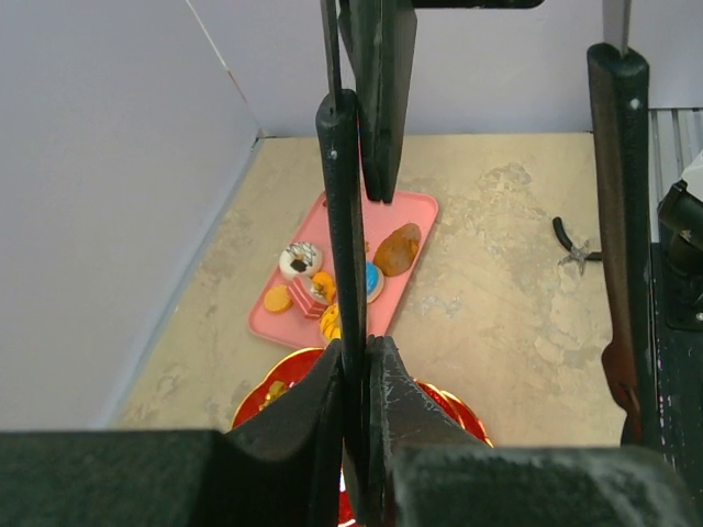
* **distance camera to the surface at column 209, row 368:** 0.714 m
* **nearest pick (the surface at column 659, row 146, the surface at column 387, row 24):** The surface at column 387, row 24
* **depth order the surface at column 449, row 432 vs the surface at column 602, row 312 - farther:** The surface at column 602, row 312
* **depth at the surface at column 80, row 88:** 0.683 m
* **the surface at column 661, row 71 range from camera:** 0.678 m
